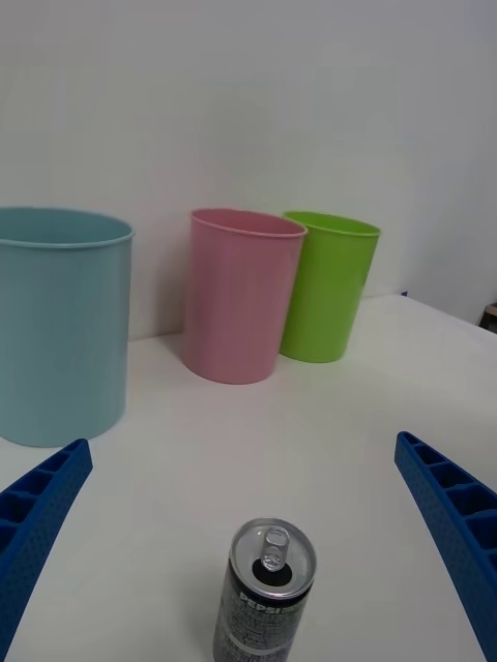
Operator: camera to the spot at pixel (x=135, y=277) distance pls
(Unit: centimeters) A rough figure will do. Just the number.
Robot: 62
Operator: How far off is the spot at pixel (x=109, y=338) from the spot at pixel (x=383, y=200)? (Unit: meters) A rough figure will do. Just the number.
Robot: 0.69
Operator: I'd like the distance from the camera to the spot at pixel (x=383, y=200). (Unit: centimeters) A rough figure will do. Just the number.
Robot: 87
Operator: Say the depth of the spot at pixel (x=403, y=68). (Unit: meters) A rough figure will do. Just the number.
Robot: 0.73
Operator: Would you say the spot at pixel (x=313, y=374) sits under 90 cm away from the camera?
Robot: Yes
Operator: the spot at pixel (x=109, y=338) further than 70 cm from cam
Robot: No
